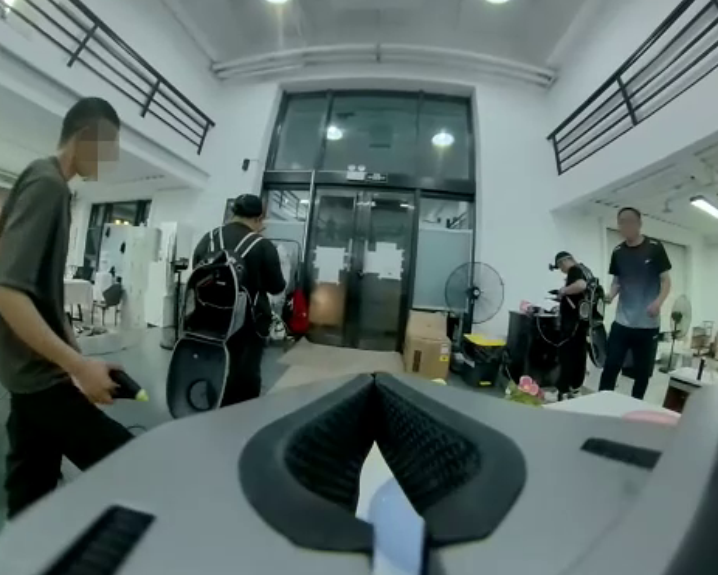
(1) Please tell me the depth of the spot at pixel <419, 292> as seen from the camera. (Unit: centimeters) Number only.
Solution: 365.4
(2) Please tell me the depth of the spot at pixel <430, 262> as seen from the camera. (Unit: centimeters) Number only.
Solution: 361.0
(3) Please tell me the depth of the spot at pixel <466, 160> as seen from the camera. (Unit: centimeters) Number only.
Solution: 349.0
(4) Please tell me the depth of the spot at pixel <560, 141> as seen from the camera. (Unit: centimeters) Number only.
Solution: 265.6
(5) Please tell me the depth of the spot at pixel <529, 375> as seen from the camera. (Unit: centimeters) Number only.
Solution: 249.0
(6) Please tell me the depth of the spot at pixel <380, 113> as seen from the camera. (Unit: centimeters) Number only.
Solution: 363.1
